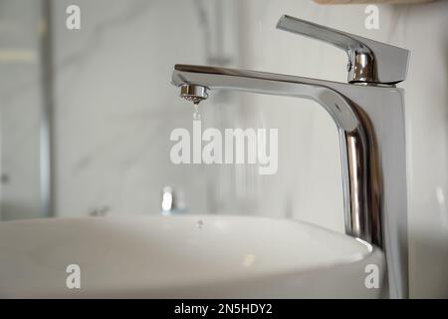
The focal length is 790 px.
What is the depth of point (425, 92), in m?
0.761
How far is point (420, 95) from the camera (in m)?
0.769
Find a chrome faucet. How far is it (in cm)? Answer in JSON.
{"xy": [355, 128], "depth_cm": 67.7}
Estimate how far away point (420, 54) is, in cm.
76.6
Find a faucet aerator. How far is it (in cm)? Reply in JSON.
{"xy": [193, 93], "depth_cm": 64.0}
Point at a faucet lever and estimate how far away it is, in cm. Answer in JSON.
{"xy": [356, 51], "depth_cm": 68.4}
